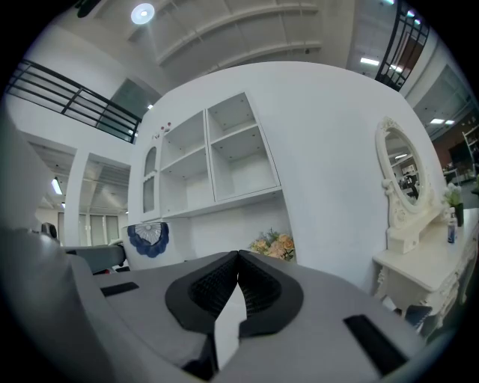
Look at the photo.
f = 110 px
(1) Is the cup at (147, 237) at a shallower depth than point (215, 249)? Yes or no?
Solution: yes
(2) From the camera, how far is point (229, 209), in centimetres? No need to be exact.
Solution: 73
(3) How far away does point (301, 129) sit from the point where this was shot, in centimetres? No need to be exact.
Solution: 64
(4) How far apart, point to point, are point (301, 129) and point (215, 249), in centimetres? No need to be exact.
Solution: 100
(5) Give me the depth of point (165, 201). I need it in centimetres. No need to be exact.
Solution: 67
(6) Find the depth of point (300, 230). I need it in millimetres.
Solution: 564
